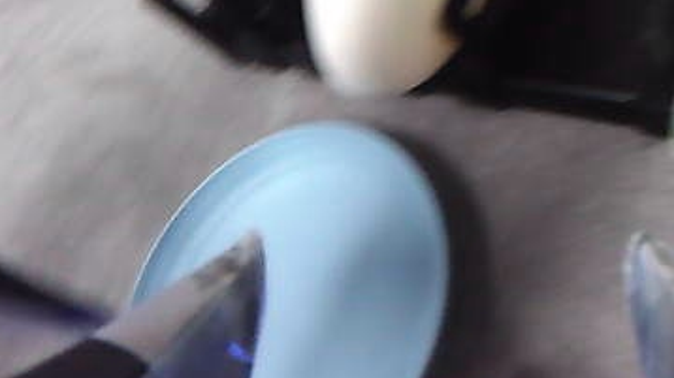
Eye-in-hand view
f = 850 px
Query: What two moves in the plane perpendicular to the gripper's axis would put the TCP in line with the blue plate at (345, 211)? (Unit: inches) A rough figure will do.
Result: left: 2 / down: 6
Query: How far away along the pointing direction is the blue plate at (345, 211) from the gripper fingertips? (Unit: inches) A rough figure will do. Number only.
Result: 11
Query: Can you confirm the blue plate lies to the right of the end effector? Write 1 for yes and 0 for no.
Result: 0
